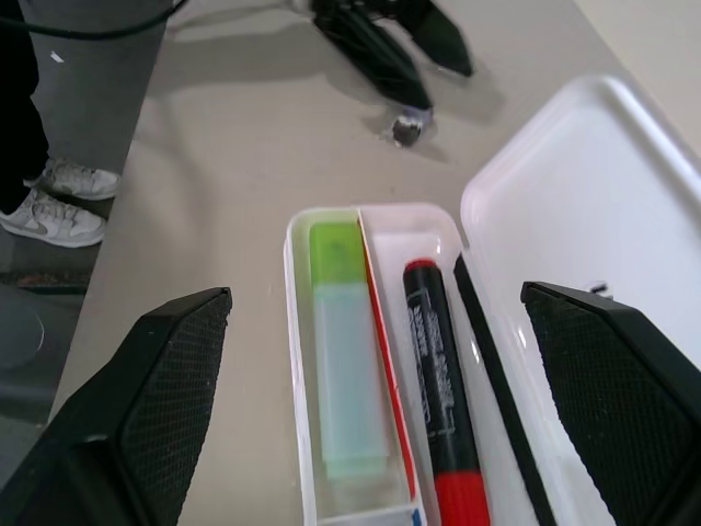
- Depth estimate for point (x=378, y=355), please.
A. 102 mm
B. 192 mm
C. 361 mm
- B.
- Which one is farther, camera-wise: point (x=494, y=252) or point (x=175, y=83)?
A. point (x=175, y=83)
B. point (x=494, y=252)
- A.
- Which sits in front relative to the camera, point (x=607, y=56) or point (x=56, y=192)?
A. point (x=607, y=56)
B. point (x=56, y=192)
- A.
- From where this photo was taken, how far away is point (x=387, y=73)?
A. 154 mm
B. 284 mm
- B.
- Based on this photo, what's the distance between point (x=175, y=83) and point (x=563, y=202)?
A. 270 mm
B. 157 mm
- A.
